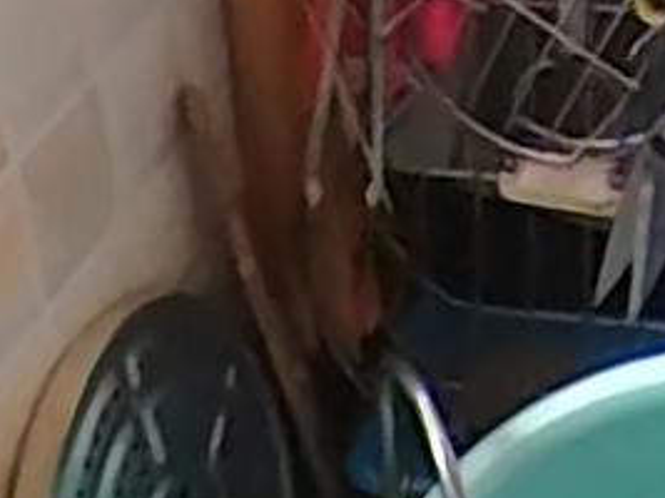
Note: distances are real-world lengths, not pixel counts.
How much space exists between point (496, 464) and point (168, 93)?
0.765 feet

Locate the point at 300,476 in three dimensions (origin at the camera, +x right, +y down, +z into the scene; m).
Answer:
(-0.017, 0.120, 0.859)

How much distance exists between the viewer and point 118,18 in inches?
27.47

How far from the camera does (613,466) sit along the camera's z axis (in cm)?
76.7

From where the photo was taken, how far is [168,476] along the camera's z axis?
2.425 feet

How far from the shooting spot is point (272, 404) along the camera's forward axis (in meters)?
0.825

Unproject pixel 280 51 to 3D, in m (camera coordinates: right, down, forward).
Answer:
(-0.026, -0.097, 0.783)

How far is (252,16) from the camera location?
0.780m

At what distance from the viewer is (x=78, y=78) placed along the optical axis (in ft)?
2.226

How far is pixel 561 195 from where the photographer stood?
77.3cm

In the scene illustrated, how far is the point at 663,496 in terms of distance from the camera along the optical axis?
0.775 m

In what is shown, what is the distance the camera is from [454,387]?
0.891 metres

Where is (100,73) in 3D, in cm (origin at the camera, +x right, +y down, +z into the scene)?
(-10.1, -7.7, 69.3)
